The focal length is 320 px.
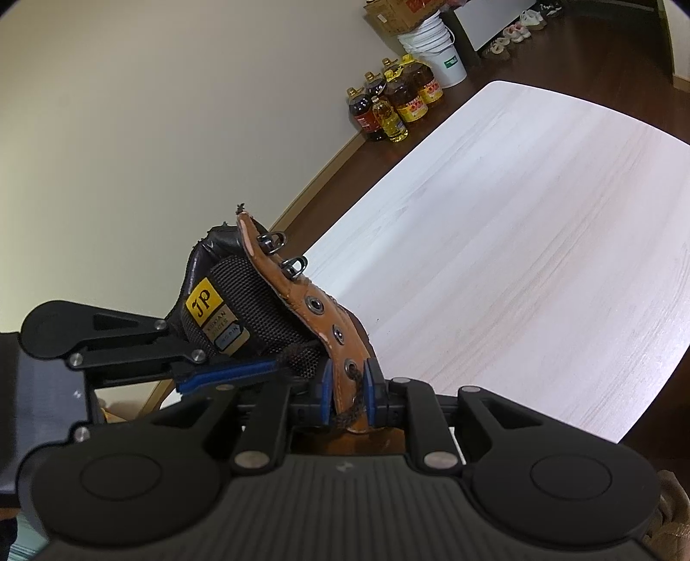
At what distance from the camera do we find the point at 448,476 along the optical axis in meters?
0.05

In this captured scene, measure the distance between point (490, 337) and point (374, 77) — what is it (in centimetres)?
172.0

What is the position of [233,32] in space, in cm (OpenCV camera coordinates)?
(-55.2, -126.7, 106.7)

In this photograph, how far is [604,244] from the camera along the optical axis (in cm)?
23.2

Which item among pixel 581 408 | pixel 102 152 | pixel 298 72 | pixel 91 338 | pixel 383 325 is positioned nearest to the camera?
pixel 91 338

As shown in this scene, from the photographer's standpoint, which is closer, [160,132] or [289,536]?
[289,536]

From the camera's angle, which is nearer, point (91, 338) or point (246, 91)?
point (91, 338)

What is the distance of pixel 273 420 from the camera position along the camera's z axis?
7.0cm

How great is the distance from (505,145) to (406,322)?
0.891ft

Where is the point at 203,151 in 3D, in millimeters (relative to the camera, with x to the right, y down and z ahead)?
(-716, -712, 1345)

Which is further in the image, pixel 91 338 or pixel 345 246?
pixel 345 246

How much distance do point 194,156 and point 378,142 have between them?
1.01 m

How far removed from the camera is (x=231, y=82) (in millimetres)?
1222

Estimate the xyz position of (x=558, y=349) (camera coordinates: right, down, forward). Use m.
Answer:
(0.180, 0.046, 0.228)

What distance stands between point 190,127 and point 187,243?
0.62 metres

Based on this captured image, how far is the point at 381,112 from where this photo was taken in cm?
147.1

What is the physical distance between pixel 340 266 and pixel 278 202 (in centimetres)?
141.9

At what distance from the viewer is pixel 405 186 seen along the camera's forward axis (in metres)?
0.43

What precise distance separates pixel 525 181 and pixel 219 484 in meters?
0.39

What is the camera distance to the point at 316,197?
5.765 ft

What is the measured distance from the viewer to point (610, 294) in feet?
0.70

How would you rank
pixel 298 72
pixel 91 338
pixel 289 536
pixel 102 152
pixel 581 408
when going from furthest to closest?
pixel 298 72
pixel 102 152
pixel 581 408
pixel 91 338
pixel 289 536

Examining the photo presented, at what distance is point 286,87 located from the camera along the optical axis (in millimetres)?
1371
